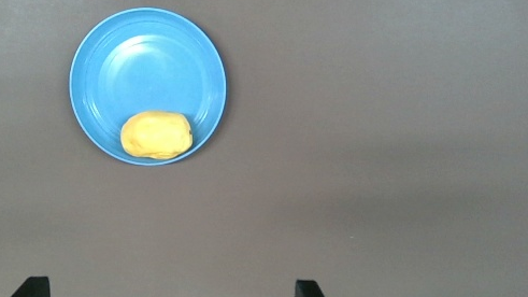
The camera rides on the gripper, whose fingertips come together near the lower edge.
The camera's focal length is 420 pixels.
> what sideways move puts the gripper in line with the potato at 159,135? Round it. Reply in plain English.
The left/right displacement of the potato at 159,135 relative to the tool tip is 4 cm left.
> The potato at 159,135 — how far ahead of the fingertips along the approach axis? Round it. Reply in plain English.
The approach depth from the fingertips to the potato at 159,135 is about 36 cm.
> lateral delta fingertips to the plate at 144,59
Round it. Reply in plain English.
I need to move sideways to line up with the plate at 144,59, and the move is 6 cm left.
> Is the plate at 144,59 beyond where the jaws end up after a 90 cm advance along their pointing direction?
No
